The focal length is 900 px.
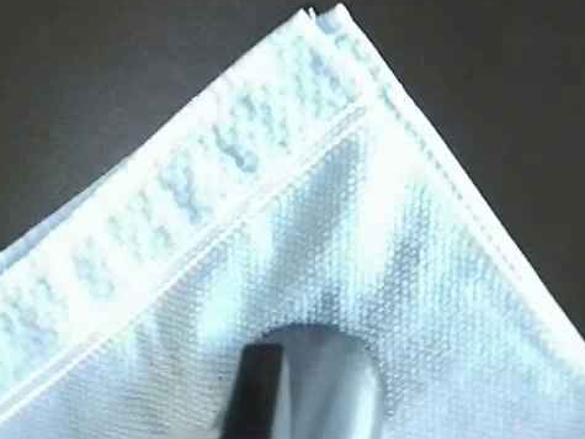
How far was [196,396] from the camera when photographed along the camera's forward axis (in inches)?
20.83

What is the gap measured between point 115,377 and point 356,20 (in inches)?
9.67

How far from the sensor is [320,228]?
1.633 feet

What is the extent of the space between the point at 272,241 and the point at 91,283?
10.7 centimetres

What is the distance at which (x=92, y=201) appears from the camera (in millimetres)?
512

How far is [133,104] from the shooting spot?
1.646 feet

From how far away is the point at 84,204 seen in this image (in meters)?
0.514

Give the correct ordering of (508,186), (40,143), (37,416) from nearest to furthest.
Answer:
(508,186) < (40,143) < (37,416)

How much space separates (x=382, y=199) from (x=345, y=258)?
0.128 feet

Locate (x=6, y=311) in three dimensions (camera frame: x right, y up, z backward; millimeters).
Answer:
(-163, -54, -534)

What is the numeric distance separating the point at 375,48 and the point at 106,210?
0.563ft

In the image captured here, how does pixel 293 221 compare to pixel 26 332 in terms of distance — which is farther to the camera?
pixel 26 332

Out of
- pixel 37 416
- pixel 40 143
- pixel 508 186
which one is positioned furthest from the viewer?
pixel 37 416

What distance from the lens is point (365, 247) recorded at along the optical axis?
497 millimetres

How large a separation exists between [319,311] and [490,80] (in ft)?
0.514

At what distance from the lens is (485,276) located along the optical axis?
0.492 meters

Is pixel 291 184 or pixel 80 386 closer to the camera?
pixel 291 184

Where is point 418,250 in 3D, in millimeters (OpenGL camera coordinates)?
(69, -17, -494)

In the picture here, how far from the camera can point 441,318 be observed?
0.501m

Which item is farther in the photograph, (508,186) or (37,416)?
(37,416)

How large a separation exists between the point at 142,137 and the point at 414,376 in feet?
0.662

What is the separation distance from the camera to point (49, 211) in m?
0.522

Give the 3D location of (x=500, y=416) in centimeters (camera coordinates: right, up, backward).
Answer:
(12.1, -11.4, -50.9)
